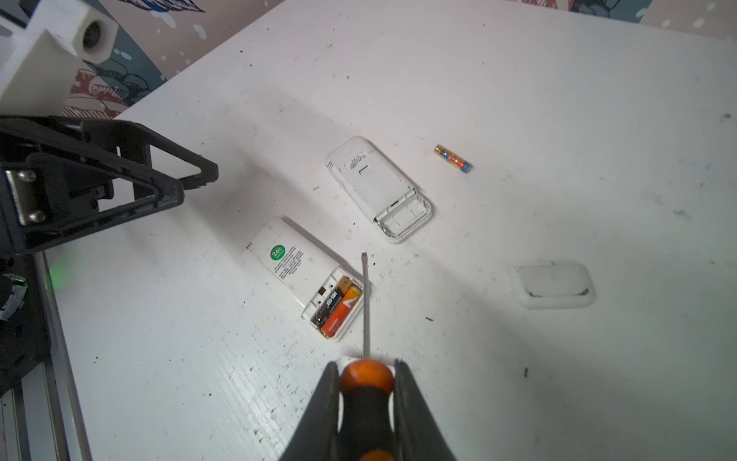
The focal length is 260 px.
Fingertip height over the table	11.9 centimetres.
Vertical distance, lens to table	22.4 centimetres.
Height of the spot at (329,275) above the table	1.8 centimetres.
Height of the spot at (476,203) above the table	0.0 centimetres.
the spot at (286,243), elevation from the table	1.9 centimetres.
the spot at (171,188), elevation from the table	11.5 centimetres.
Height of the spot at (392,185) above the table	1.7 centimetres.
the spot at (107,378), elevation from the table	0.0 centimetres.
